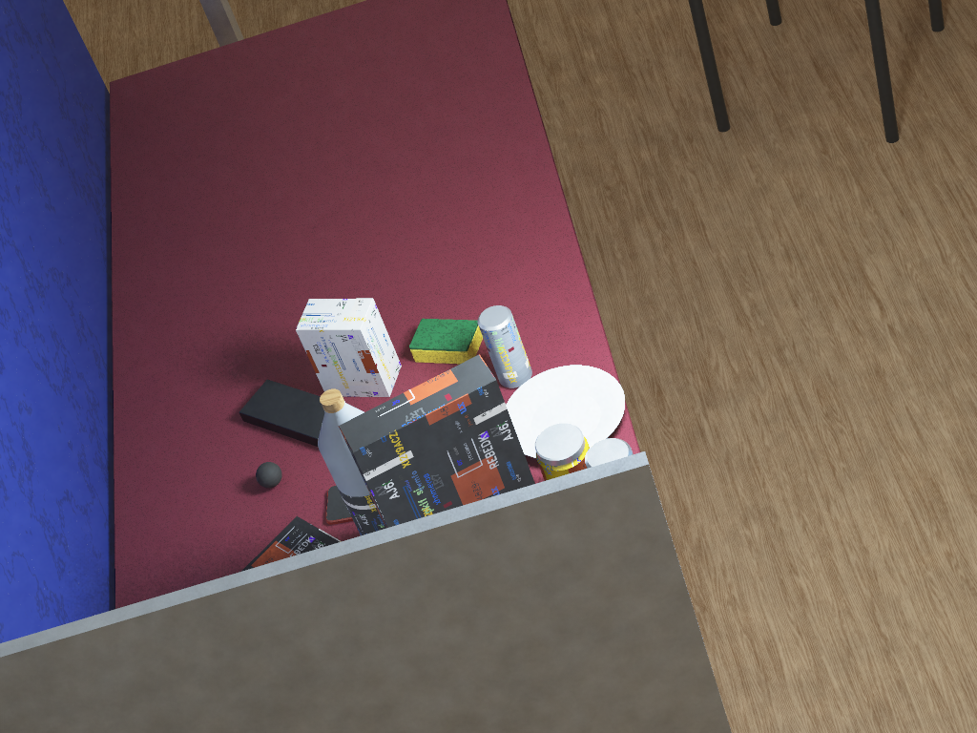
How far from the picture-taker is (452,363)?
301.3 centimetres

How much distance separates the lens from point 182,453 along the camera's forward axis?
303.5 centimetres

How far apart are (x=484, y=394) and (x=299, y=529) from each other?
45.5 centimetres

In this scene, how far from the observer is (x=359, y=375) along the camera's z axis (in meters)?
2.98

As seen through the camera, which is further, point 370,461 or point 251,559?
point 251,559

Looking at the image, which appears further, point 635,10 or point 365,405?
point 635,10

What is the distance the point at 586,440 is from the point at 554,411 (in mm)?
190

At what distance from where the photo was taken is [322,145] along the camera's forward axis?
3512 mm

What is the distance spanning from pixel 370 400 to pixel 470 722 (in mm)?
786

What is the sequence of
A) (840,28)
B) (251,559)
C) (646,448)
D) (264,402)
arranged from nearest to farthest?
(251,559), (264,402), (646,448), (840,28)

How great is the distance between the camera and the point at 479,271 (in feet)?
10.35

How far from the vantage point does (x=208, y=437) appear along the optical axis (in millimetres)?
3045

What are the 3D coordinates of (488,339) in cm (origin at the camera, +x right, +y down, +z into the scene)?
(0.1, -4.1, 286.9)

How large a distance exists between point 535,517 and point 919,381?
5.452 ft

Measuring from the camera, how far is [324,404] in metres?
2.57

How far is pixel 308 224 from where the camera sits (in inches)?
132.23

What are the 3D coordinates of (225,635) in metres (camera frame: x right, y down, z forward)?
(-0.296, 0.302, 2.162)
